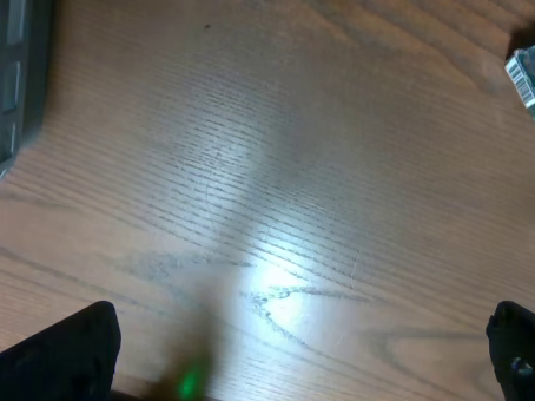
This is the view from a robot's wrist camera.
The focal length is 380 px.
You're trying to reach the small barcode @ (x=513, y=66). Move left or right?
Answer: I'm going with right.
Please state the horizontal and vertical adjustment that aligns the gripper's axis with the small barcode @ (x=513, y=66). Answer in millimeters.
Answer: It's 130 millimeters right and 38 millimeters up in the gripper's frame.
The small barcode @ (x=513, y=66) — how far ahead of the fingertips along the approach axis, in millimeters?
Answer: Estimated 169 millimeters.
